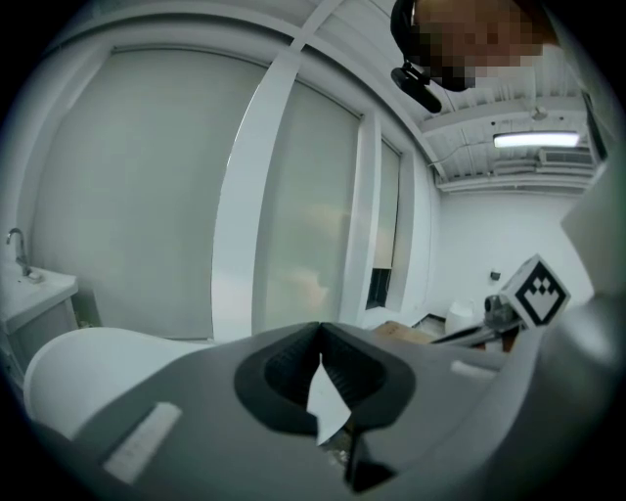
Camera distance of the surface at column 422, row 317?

I'd estimate 2.30m.

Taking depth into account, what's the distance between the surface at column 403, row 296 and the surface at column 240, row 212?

Somewhere around 2.02m.

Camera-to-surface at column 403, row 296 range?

Maybe 1.74m.

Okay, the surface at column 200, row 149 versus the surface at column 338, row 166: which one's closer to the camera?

the surface at column 200, row 149

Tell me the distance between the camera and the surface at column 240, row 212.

Close to 0.67m.

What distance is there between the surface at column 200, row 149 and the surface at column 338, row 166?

Straight line: 1.06m.

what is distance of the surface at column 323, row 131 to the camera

Maybe 1.08m.

